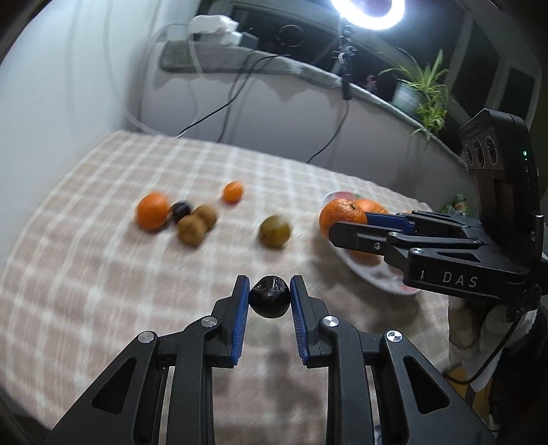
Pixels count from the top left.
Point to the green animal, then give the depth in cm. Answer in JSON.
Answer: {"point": null, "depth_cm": null}
How far is the surface at <156, 205> from the potted plant at <418, 92>, in cm? Answer in JSON.
Answer: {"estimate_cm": 74.1}
Would you say the small dark fruit at <269, 297> is behind the surface at <397, 123>, depth-wise, from the camera's view? Answer in JSON.
Answer: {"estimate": false}
Does the surface at <393, 273> lie beyond 50 cm of the camera? Answer in JSON.
Answer: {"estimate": false}
